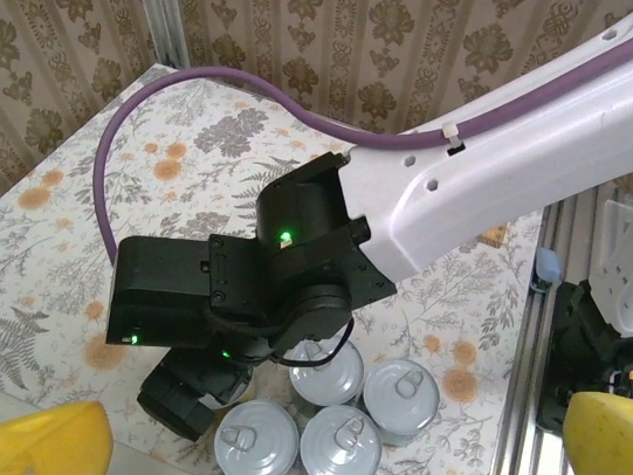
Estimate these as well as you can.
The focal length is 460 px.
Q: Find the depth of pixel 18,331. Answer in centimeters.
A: 52.1 cm.
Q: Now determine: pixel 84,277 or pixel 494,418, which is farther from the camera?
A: Pixel 84,277.
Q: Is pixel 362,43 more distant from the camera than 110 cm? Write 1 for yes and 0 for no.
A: 0
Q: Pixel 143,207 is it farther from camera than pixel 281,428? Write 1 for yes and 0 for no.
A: 1
